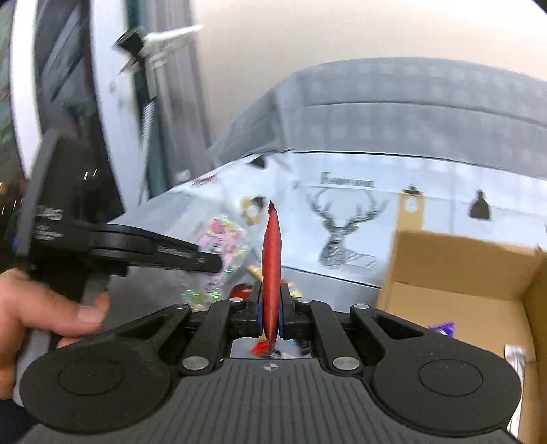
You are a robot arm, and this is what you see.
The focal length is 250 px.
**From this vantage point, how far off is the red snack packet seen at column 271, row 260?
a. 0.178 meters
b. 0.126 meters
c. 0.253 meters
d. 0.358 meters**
b

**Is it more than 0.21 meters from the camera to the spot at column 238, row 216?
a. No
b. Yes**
b

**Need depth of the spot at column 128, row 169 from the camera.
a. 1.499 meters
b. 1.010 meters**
b

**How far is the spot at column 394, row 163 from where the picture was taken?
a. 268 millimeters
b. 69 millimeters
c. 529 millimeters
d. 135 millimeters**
c

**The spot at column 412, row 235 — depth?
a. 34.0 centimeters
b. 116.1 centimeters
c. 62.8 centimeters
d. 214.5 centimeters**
a

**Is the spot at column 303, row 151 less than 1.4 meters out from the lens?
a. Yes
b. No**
a

